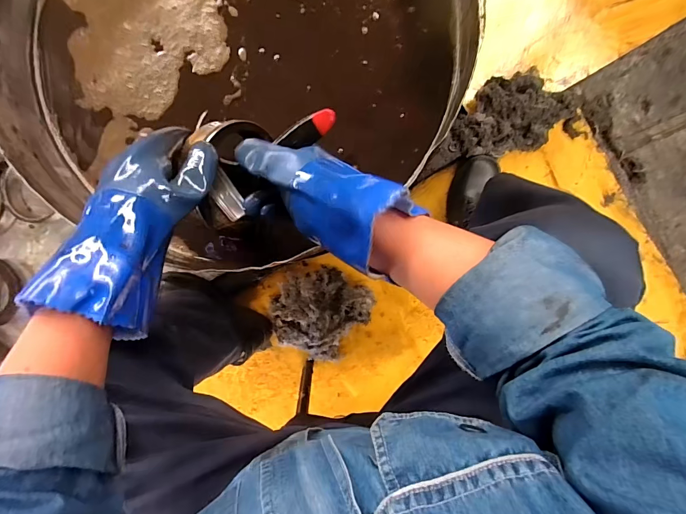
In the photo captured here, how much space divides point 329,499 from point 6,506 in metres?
0.198

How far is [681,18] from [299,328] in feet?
3.068

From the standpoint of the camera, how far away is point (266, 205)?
38.7 centimetres

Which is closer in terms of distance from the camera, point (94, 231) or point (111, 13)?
point (94, 231)

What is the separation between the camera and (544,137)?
0.666m

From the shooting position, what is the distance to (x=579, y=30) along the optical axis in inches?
26.92

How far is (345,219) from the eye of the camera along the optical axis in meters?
0.291

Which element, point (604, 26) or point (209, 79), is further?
point (604, 26)

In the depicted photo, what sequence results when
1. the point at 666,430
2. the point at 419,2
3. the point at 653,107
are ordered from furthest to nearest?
the point at 653,107 > the point at 419,2 > the point at 666,430

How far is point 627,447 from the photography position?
16.6cm

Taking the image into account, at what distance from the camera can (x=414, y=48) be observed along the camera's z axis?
17.27 inches

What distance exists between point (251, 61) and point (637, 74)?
707 millimetres

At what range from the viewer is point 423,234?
0.953 feet

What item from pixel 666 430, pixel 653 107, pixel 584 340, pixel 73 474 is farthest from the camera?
pixel 653 107

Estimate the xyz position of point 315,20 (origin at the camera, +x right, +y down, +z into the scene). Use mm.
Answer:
(-34, -294, 446)

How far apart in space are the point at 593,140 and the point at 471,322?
62.1 centimetres

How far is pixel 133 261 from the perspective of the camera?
0.294 metres

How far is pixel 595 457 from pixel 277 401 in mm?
716

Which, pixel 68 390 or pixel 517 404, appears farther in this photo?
pixel 68 390

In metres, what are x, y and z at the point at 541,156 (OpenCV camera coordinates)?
(0.387, -0.196, 0.696)

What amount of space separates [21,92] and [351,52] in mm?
413

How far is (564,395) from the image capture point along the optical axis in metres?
0.201

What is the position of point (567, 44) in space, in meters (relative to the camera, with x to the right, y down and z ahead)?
(0.428, -0.406, 0.682)
